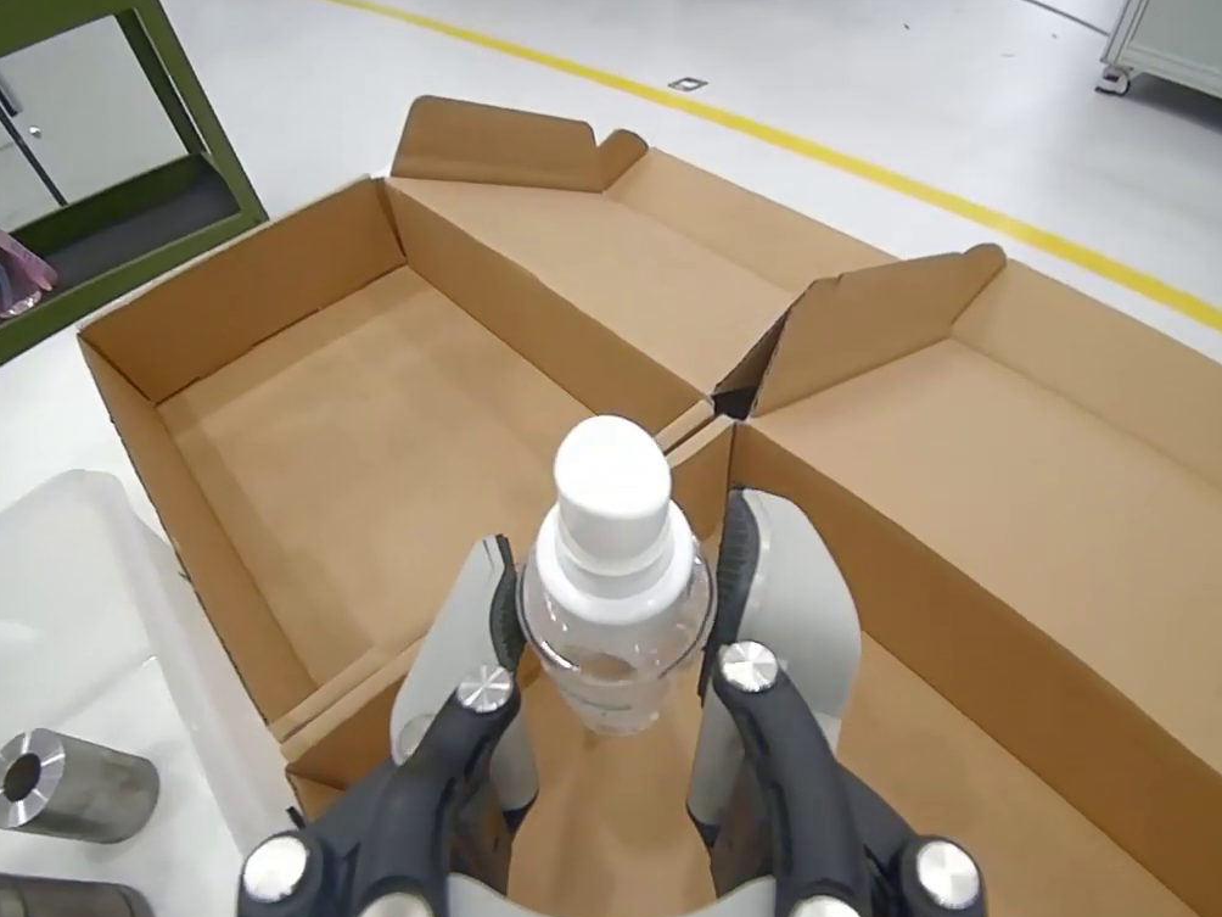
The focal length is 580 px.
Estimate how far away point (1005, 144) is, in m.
1.683
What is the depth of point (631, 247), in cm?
39.0
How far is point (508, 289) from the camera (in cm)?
33.5
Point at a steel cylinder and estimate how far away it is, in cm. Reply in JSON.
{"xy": [49, 783], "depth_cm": 20.3}
